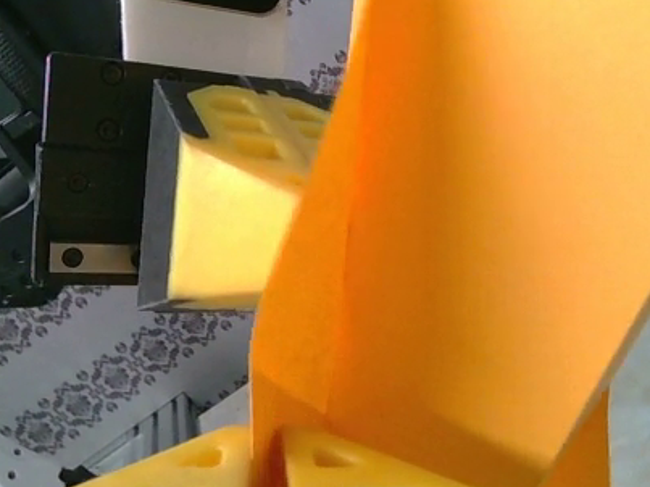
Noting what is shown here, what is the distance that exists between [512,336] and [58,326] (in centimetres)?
72.9

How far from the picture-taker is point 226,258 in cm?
12.2

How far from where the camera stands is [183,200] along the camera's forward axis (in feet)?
0.403

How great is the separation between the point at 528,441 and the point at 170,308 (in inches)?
2.95

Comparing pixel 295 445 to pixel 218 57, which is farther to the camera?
pixel 218 57

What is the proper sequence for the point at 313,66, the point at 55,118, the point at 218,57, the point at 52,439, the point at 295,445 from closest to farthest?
the point at 295,445 < the point at 55,118 < the point at 218,57 < the point at 313,66 < the point at 52,439

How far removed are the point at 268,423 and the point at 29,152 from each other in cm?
20.8

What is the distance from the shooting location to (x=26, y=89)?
0.227m

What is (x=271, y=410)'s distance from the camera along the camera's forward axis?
0.086 meters

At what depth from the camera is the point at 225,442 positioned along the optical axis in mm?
84

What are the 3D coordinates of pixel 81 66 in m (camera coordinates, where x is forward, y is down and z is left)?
(0.155, -0.045, 0.062)

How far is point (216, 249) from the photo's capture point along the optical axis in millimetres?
122

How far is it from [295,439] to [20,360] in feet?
2.462

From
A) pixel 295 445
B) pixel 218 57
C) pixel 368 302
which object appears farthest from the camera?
pixel 218 57

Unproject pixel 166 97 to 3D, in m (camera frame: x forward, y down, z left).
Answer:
(0.139, -0.033, 0.036)

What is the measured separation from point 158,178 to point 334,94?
616mm

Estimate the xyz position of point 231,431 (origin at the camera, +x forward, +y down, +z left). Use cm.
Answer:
(8.7, 2.6, 1.3)

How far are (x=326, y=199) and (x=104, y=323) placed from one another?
2.320 feet

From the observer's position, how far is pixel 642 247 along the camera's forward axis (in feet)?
0.250

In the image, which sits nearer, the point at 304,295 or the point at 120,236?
the point at 304,295

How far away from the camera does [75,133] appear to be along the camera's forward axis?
160 mm

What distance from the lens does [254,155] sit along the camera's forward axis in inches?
5.03
